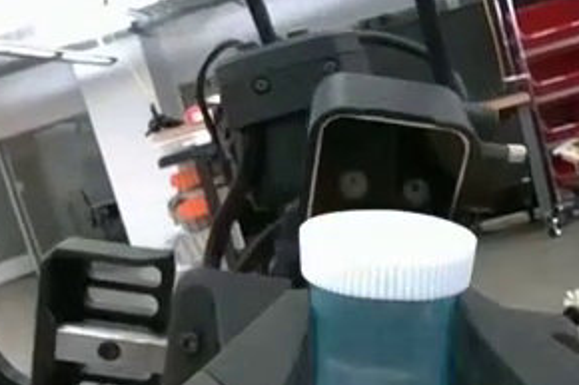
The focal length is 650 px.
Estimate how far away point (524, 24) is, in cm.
426.0
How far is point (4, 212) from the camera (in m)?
5.08
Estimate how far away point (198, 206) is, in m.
2.74
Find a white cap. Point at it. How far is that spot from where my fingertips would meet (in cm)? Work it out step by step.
Where the fingertips would meet: pixel (372, 313), depth ≈ 10.9 cm
White cap: pixel (390, 256), depth ≈ 8.4 cm
Forward = object depth - fingertip depth = 8.4 - 10.9 = -2.5 cm
Right of the fingertips ≈ 0.0 cm
Down from the fingertips ≈ -1.2 cm
Distance = √(forward² + right² + down²) = √((-2.5)² + 0.0² + (-1.2)²) = 2.8 cm
